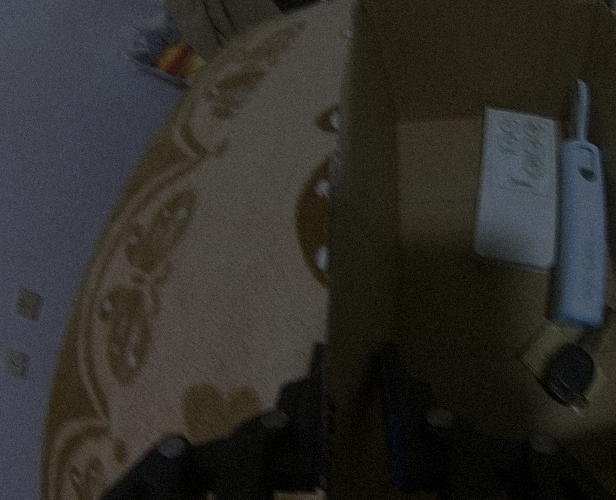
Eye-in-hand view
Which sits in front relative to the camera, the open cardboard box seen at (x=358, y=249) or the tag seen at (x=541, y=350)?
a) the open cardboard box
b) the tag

a

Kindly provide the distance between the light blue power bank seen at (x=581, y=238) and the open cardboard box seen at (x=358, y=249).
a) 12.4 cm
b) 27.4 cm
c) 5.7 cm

a

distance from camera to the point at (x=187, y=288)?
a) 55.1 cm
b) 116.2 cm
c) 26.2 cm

c

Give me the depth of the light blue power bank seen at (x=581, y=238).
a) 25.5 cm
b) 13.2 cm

b

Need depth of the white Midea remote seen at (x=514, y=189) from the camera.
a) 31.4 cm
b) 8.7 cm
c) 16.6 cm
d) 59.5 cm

c

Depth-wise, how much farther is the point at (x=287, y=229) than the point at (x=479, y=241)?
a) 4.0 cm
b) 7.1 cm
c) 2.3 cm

b

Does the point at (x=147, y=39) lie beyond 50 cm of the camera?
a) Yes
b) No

a

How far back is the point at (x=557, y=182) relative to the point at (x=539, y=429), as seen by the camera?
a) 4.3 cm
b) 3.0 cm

b

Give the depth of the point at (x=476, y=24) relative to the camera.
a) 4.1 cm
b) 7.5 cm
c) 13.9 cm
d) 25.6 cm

c

